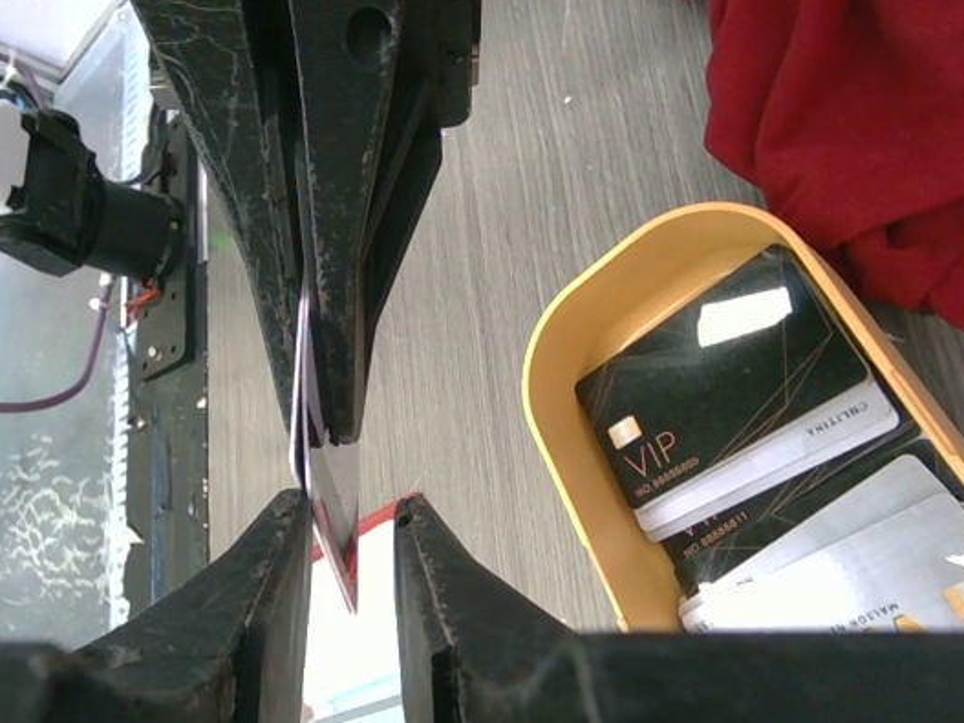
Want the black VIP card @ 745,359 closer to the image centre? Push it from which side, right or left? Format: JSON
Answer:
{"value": "right"}
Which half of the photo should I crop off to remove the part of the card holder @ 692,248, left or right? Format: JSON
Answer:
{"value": "right"}
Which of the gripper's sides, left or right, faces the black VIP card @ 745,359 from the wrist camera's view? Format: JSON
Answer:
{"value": "right"}
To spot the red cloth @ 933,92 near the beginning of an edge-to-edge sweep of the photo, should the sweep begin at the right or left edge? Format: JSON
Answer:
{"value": "right"}
